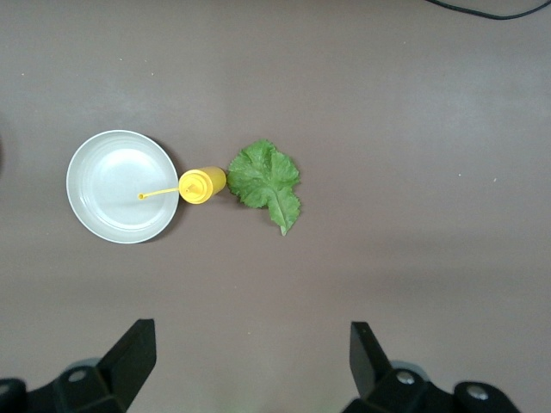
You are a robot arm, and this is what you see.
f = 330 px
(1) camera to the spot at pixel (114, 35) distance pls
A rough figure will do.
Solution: Roughly 56 centimeters.
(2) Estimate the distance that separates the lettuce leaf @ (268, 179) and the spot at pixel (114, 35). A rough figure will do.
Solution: 36 centimeters
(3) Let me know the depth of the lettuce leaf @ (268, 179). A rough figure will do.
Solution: The camera is 58 centimeters from the lettuce leaf @ (268, 179).
